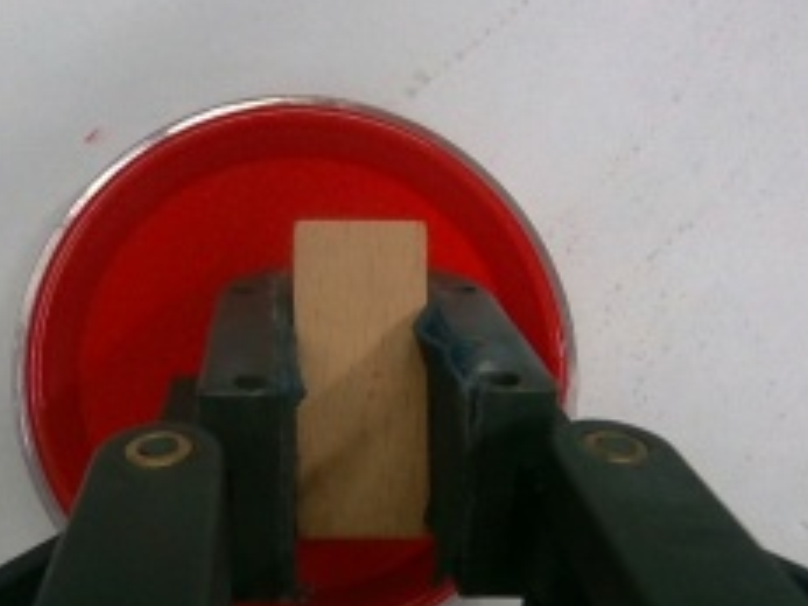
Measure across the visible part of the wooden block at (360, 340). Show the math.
Real size: about 4.0 cm
Opposite edges: (360, 222), (360, 534)
Size in pixels = 534 - 222 = 312 px
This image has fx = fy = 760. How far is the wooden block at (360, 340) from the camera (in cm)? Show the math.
Depth = focal length * real size / size in pixels = 760 * 4.0 / 312 = 9.7 cm
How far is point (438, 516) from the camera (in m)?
0.093
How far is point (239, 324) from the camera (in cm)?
9.3
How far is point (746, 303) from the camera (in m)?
0.124
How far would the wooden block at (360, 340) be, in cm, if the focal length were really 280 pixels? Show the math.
Depth = focal length * real size / size in pixels = 280 * 4.0 / 312 = 3.6 cm
